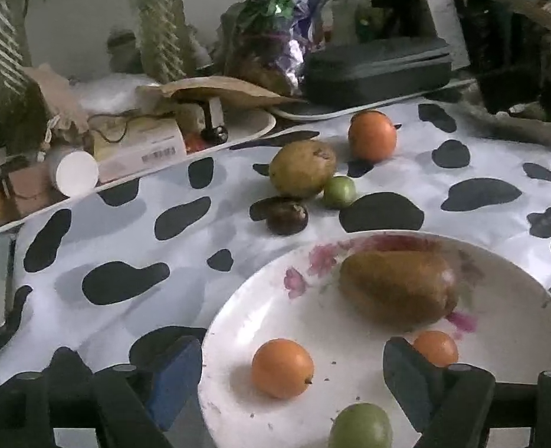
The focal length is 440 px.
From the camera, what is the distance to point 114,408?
0.080 meters

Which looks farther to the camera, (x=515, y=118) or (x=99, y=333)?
(x=515, y=118)

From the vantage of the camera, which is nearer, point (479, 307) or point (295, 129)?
point (479, 307)

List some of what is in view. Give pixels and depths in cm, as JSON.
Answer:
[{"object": "plate", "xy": [533, 301], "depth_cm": 22.2}, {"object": "green fruit", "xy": [360, 434], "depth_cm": 17.0}, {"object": "small orange", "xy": [439, 346], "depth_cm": 20.8}]

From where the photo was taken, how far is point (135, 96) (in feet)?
1.809

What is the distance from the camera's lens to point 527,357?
0.675 feet

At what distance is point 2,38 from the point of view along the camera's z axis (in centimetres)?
47.9

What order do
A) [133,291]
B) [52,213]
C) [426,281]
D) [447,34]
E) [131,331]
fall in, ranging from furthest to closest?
1. [447,34]
2. [52,213]
3. [133,291]
4. [131,331]
5. [426,281]

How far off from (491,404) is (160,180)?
0.402 meters

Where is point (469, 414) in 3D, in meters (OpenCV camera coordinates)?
(0.038, 0.037, 0.074)

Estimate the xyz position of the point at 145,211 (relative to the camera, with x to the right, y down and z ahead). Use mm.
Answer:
(-122, -12, 401)

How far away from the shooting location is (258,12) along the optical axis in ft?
1.834

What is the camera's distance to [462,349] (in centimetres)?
23.0

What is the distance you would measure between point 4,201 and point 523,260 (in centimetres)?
50.2

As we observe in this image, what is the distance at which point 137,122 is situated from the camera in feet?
1.765

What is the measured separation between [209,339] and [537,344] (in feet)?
0.597

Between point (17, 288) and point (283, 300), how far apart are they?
0.234 meters

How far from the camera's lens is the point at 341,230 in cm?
35.6
